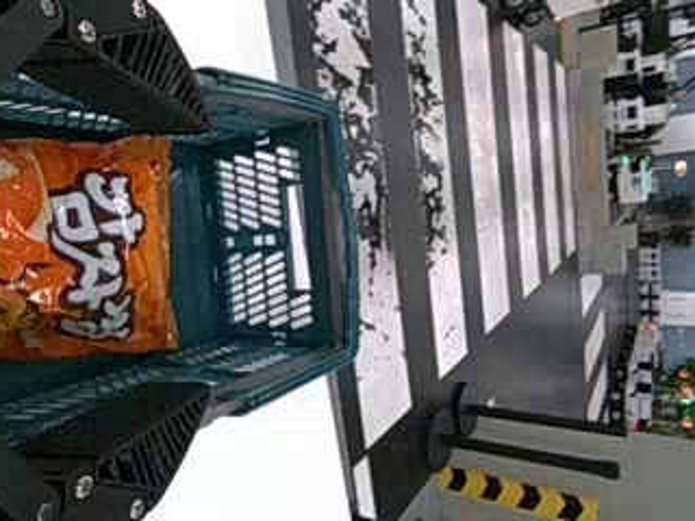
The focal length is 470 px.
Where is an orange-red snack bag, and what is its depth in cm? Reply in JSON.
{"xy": [79, 263], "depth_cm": 27.0}
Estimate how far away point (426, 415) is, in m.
2.443
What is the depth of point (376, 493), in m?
2.037
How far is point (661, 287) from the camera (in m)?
12.479
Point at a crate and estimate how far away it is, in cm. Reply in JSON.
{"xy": [266, 298], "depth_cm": 41.8}
